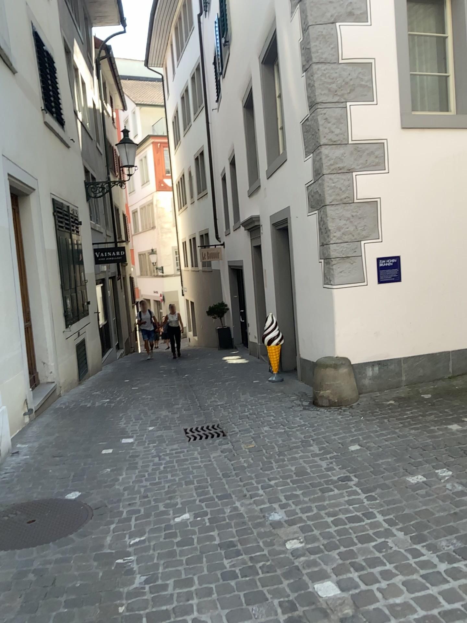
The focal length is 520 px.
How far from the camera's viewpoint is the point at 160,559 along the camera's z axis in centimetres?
268

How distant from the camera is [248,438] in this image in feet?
15.0

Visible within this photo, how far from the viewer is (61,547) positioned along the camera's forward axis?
288 cm

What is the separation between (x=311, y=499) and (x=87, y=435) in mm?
2556

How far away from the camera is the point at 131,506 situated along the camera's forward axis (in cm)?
337

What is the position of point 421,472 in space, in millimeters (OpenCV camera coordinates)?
(1221, 1064, 3402)

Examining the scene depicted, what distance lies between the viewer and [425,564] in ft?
7.84

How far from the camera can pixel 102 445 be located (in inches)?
183

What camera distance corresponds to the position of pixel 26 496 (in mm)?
3619

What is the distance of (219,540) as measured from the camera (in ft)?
9.23

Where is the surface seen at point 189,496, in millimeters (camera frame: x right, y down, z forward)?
(-296, 1236, 3439)

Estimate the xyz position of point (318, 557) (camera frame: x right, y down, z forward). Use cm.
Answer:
(41, 122, 256)

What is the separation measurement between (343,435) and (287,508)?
4.48 feet

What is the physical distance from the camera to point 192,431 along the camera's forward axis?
16.0ft

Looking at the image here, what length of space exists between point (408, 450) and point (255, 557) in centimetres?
170
